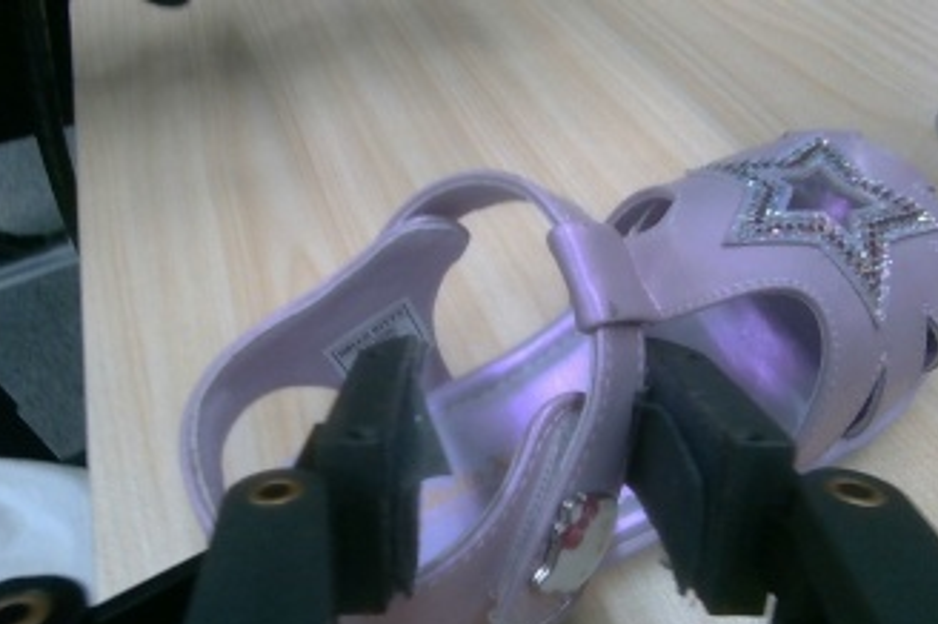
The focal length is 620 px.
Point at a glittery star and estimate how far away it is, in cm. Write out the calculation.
Location: (819, 207)
Edge pixels: (733, 163), (891, 261)
Span in the image = √((891 − 733)² + (261 − 163)²) = 186 px
Real span ≈ 3.5 cm
Depth = focal length × real span ÷ span in the image = 620 × 3.5 ÷ 186 = 11.7 cm
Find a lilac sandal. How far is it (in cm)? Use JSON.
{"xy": [782, 261], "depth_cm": 11.0}
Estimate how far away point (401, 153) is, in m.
0.216
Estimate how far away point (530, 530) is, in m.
0.082
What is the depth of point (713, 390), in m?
0.079
